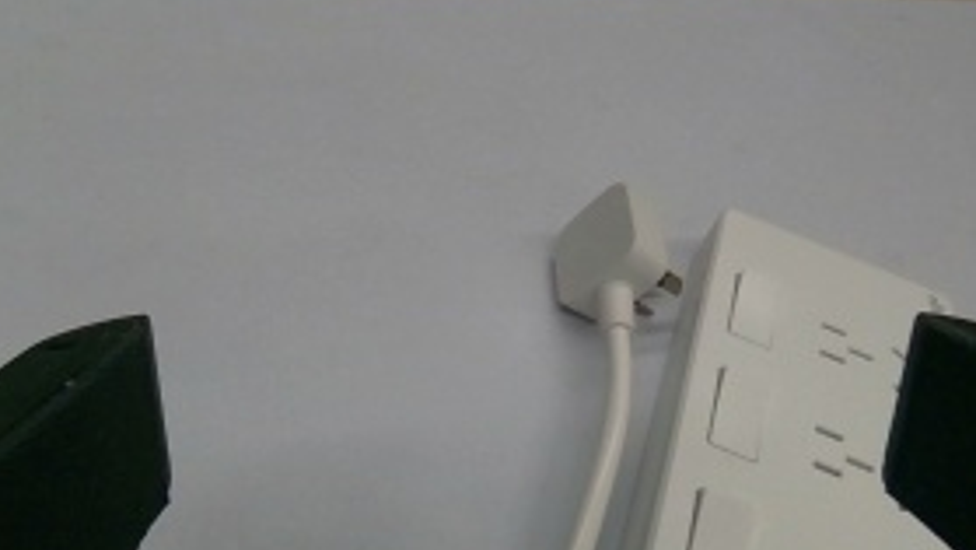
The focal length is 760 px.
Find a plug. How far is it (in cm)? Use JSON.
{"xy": [613, 260], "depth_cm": 23.6}
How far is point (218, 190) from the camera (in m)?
0.26
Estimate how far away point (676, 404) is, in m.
0.21
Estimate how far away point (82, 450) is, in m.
0.07
